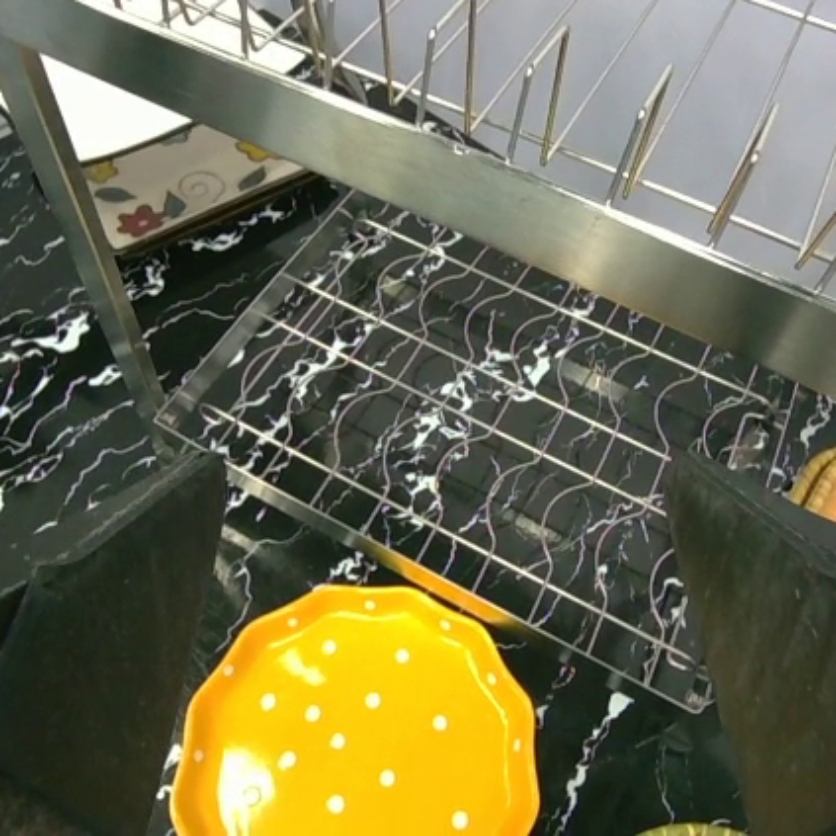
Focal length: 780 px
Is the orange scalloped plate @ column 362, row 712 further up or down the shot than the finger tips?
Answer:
In the shot, the orange scalloped plate @ column 362, row 712 appears further down.
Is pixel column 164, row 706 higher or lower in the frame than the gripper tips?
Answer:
In the frame, pixel column 164, row 706 appears lower than the gripper tips.
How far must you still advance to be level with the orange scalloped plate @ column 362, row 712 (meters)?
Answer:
0.055 m forward.
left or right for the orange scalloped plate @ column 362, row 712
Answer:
It's left for the orange scalloped plate @ column 362, row 712.
